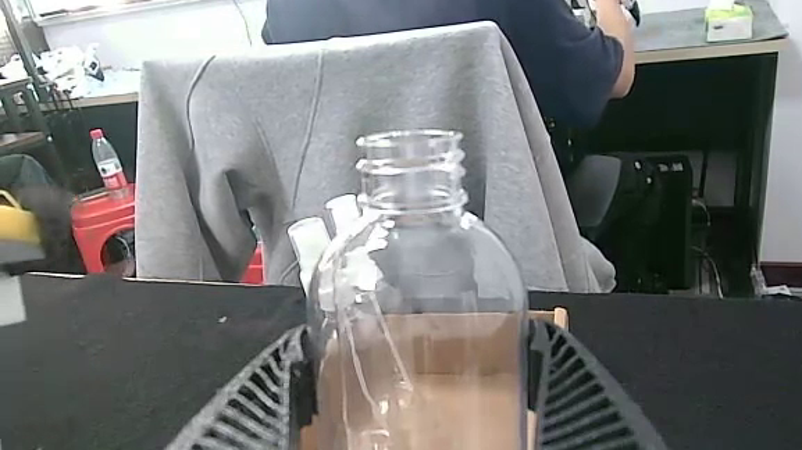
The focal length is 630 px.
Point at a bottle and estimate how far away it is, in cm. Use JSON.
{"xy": [419, 300], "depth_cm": 11.8}
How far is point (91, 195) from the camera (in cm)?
138.9
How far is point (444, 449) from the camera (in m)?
0.122
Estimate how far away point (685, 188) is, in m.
1.240
